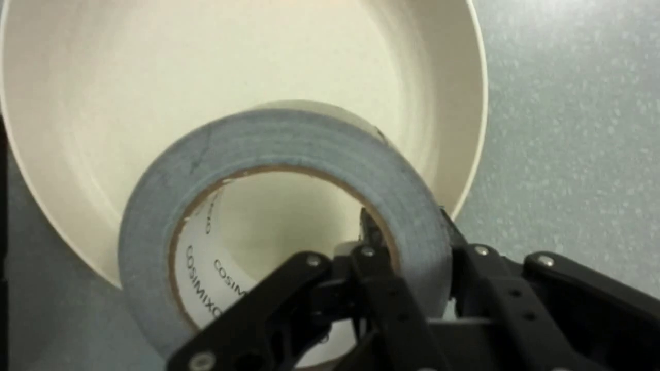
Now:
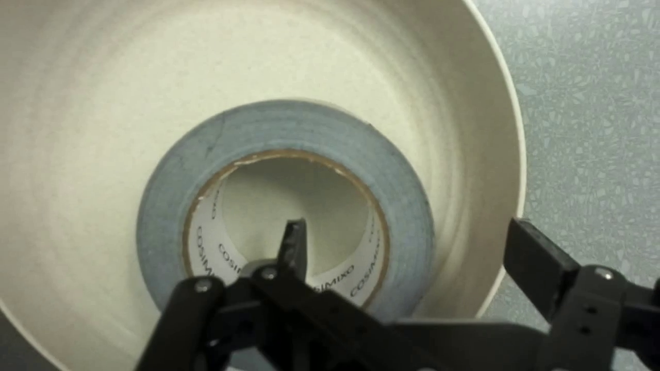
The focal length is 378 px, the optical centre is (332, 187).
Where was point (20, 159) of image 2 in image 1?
[57, 86]
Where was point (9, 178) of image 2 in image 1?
[46, 100]
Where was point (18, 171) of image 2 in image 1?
[54, 95]
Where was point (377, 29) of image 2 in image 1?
[374, 17]
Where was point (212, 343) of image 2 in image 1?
on the gripper
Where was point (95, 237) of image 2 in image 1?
[111, 164]
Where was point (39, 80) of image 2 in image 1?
[82, 20]
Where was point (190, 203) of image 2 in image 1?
moved
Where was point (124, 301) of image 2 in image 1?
hidden
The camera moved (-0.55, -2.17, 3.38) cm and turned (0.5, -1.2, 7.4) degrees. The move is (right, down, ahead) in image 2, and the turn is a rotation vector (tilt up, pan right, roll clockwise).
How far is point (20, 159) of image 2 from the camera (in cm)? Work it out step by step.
Same point in image 1: (57, 86)
Lens distortion: small
With the camera's turn undone = (57, 86) rotated by (-0.5, 1.2, -7.4) degrees = (59, 126)
Parallax in x = 59 - 20 = 39 px
Pixels from centre = 59 - 332 = -273 px
Depth = (focal length * move right - pixels from centre * move ahead) / parallax = (378 * (-0.55) - (-273) * 3.38) / 39 = (-207.9 - (-922.74)) / 39 = 714.84 / 39 = 18.3 cm
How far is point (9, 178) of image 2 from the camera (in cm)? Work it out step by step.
Same point in image 1: (46, 100)
Lens distortion: small
With the camera's turn undone = (46, 100) rotated by (-0.5, 1.2, -7.4) degrees = (50, 141)
Parallax in x = 50 - 9 = 41 px
Pixels from centre = 50 - 332 = -282 px
Depth = (focal length * move right - pixels from centre * move ahead) / parallax = (378 * (-0.55) - (-282) * 3.38) / 41 = (-207.9 - (-953.16)) / 41 = 745.26 / 41 = 18.2 cm
